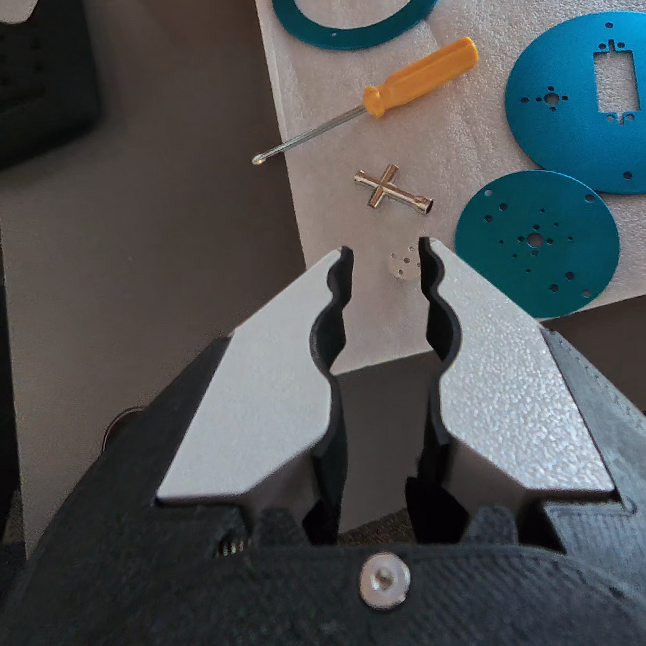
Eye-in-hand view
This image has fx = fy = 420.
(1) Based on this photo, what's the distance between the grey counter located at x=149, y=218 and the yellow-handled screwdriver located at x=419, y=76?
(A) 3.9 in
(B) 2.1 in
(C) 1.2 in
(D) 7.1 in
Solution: D
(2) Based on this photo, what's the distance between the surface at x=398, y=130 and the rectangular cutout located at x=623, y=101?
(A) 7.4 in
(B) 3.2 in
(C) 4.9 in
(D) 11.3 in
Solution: C
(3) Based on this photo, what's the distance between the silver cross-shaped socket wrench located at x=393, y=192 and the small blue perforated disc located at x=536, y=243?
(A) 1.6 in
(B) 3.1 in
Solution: B
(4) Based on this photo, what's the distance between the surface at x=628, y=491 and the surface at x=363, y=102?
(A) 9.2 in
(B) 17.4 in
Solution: A
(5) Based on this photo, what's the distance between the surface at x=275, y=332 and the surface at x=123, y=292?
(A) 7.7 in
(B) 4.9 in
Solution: A
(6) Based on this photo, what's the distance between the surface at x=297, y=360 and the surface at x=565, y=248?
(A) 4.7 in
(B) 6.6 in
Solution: B
